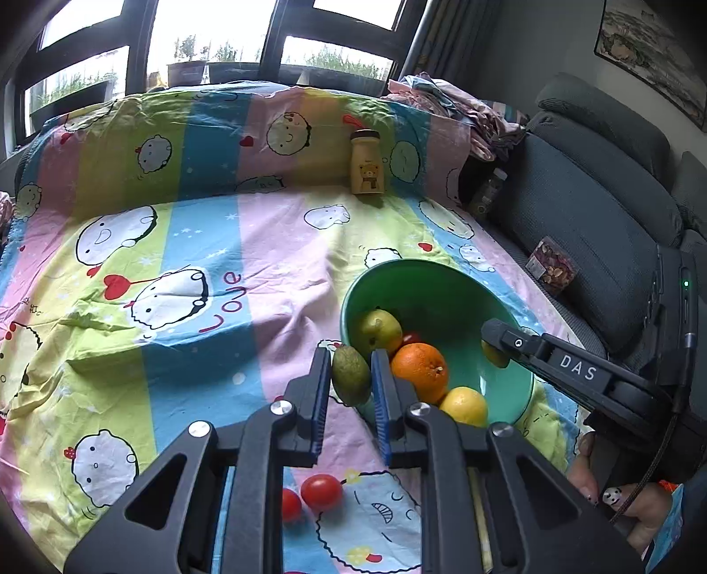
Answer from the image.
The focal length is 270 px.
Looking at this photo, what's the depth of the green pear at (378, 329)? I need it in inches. Roughly 9.5 in.
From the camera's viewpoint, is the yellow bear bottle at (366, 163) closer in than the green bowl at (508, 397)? Nope.
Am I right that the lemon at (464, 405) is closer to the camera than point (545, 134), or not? Yep.
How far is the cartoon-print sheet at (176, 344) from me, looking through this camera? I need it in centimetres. Roughly 20.3 cm.
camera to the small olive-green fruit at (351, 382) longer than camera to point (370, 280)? Nope.
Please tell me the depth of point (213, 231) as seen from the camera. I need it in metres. Roughly 0.354 m.
